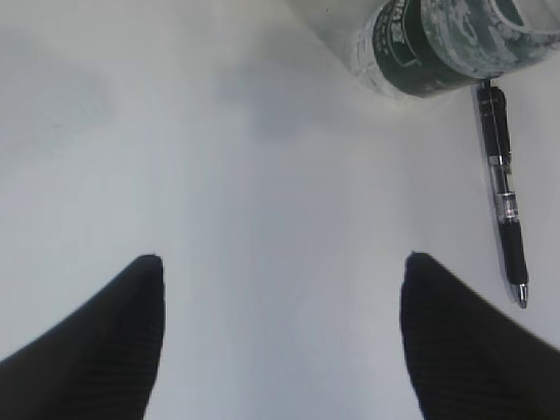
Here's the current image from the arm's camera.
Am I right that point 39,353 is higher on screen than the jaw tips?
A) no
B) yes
A
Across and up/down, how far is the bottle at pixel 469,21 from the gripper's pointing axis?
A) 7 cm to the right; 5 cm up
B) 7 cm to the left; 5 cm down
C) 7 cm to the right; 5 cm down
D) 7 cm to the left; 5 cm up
A
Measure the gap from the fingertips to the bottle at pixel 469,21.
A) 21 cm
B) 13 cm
B
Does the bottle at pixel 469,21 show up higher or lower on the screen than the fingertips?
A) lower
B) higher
B
